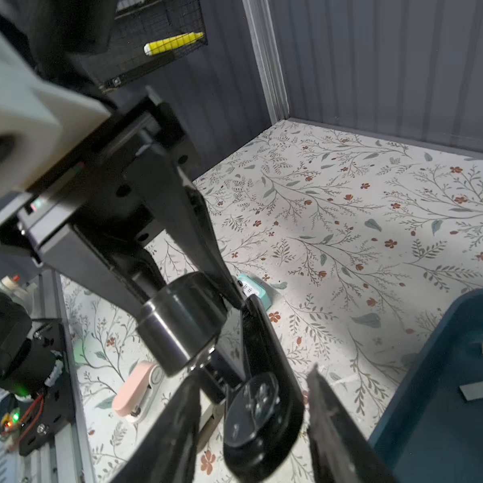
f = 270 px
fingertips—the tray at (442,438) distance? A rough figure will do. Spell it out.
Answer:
Ten inches.
